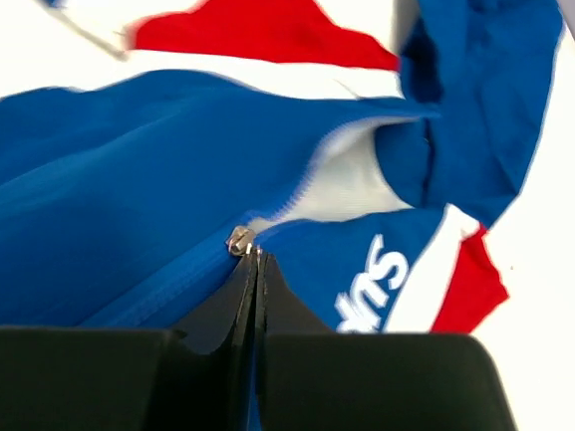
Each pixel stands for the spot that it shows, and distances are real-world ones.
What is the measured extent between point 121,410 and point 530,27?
1.561 feet

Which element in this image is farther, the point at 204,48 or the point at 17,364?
the point at 204,48

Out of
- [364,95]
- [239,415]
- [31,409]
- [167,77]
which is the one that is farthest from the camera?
[364,95]

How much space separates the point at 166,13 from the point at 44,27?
95mm

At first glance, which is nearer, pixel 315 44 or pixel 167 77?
pixel 167 77

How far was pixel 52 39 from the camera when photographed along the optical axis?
298 mm

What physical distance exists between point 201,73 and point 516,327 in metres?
0.369

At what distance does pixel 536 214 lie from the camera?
1.330ft

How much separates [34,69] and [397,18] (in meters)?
0.331

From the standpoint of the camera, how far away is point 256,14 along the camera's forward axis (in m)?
0.336

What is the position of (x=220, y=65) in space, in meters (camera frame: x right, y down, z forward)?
(-0.054, -0.121, 0.313)

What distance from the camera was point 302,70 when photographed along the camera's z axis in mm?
335

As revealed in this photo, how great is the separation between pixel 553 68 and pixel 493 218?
0.559ft

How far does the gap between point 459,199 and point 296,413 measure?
0.352 metres

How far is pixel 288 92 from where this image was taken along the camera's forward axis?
0.326m

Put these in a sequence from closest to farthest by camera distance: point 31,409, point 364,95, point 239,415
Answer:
point 31,409 → point 239,415 → point 364,95

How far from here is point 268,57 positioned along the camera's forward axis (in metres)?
0.330

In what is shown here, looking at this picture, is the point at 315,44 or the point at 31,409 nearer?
the point at 31,409

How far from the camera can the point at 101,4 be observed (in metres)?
0.305

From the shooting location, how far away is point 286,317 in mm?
85

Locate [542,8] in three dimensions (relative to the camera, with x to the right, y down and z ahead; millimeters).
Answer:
(247, -201, 384)

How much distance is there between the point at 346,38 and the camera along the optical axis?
34.9 centimetres

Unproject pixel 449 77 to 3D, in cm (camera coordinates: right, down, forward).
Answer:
(14.5, -12.4, 35.2)
